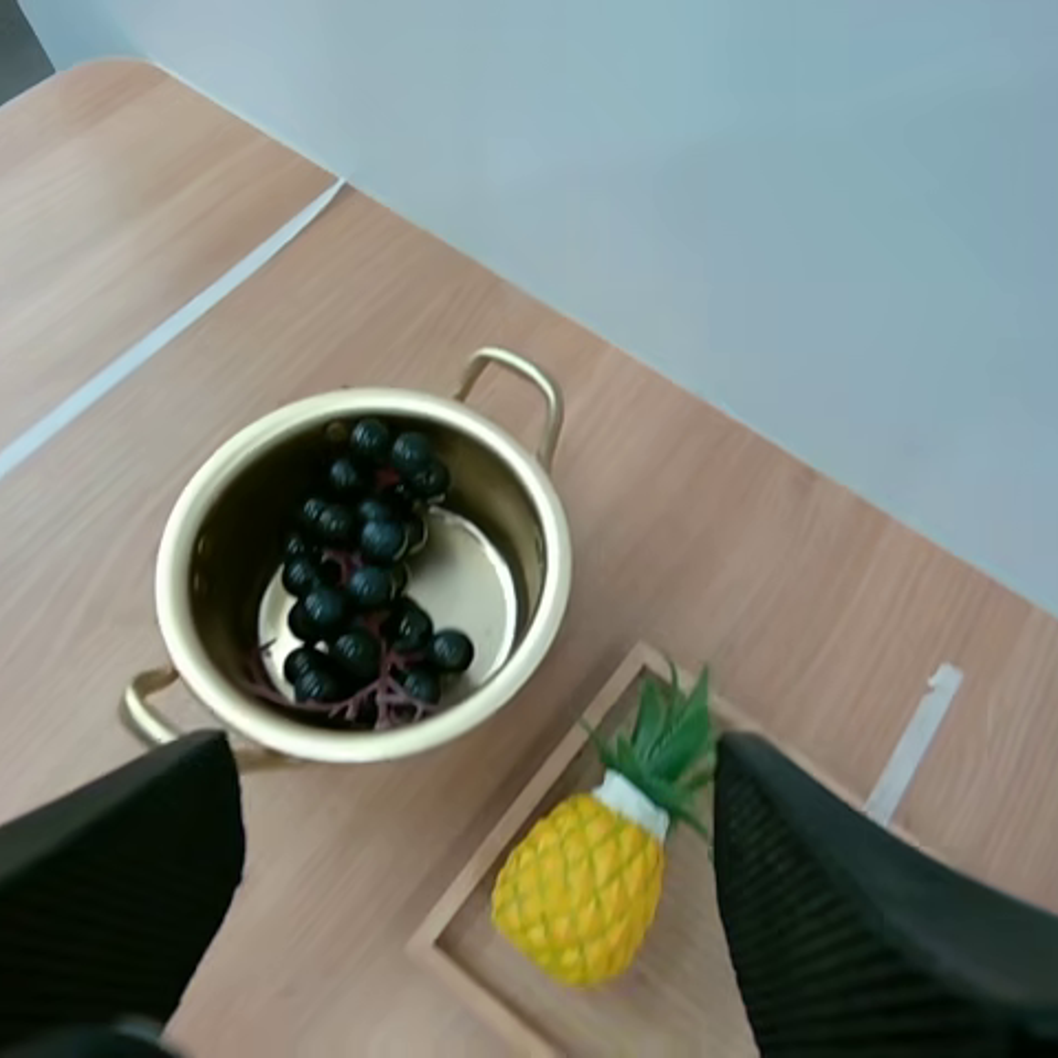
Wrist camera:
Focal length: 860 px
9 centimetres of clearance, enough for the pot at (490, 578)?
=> No
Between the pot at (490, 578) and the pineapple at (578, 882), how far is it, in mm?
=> Best guess: 156 millimetres.
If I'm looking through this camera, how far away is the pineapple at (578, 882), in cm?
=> The camera is 29.8 centimetres from the pineapple at (578, 882).
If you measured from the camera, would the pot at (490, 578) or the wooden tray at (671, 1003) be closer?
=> The wooden tray is nearer.
